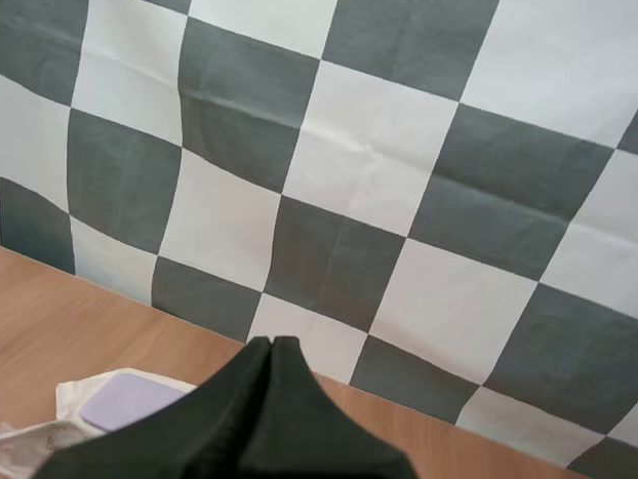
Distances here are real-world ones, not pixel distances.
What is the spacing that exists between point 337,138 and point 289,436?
1.363 ft

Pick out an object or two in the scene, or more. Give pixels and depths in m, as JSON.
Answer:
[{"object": "pack", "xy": [76, 420], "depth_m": 0.314}]

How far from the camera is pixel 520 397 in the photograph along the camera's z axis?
504mm

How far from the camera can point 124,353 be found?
491 millimetres

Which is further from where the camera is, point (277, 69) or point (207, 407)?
point (277, 69)

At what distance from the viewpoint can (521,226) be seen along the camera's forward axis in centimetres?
43.4

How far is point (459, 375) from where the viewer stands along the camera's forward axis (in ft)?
1.692

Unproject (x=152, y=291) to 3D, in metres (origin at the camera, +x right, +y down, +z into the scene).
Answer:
(-0.244, 0.077, 0.579)

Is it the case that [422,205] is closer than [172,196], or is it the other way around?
[422,205]

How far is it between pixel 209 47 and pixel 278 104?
0.328 feet

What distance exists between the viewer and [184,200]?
1.751ft

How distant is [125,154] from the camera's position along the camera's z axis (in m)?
0.528

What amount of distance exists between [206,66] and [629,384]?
2.035 ft

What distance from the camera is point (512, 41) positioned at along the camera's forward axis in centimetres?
38.3

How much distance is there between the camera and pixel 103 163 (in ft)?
1.766

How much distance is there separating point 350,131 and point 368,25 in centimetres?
10.7

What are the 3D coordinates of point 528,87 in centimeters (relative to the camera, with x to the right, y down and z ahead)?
(20.7, -15.0, 39.1)

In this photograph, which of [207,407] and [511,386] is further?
[511,386]
